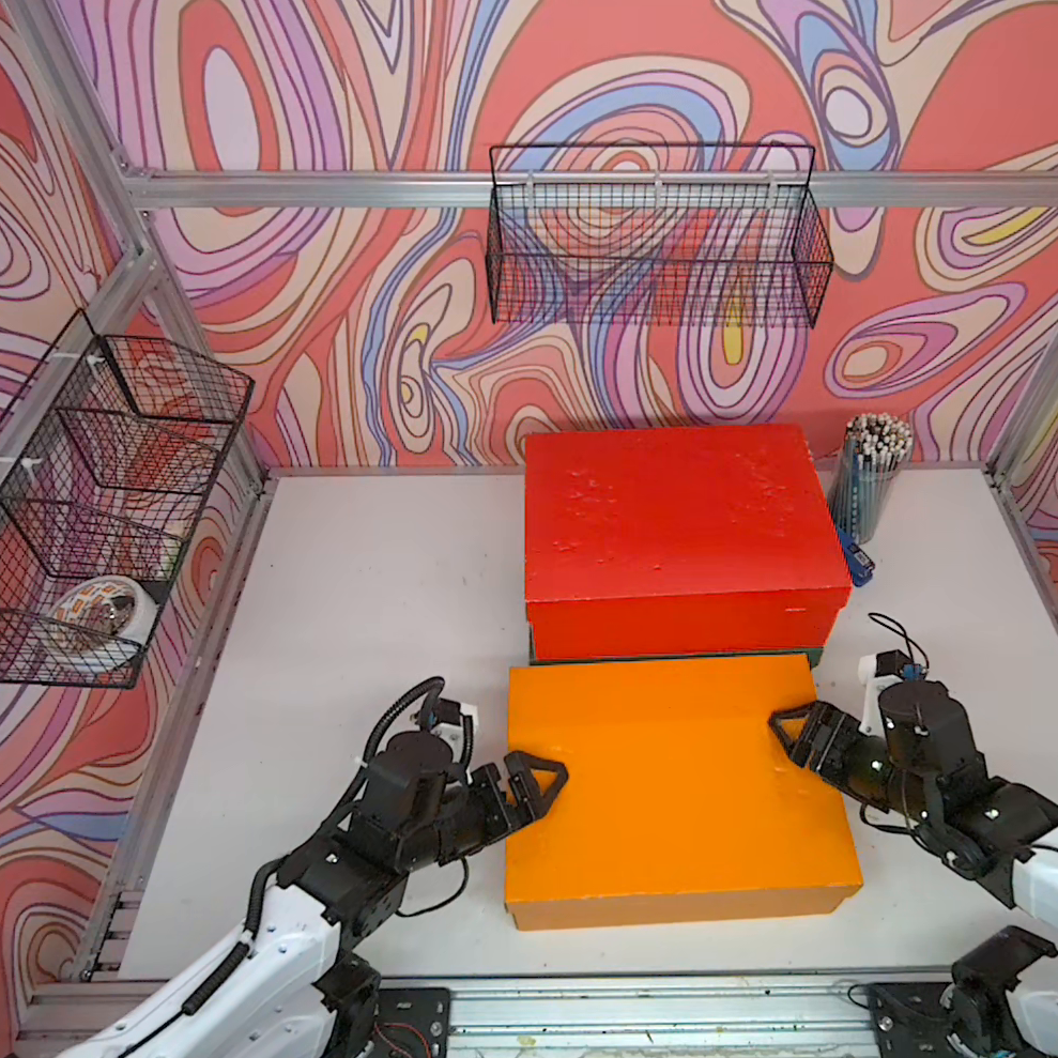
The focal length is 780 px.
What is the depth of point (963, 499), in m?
1.219
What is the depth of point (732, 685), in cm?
86.0
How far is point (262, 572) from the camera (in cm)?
111.5
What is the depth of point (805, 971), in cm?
79.9
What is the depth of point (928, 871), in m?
0.847
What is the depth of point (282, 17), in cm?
79.9
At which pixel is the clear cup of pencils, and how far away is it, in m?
(876, 449), 1.001 m
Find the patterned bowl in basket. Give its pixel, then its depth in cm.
(100, 623), 70.9 cm
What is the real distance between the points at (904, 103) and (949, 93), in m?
0.047
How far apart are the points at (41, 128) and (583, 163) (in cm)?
56.4
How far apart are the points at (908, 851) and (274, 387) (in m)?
1.027
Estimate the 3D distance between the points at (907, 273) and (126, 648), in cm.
98.9
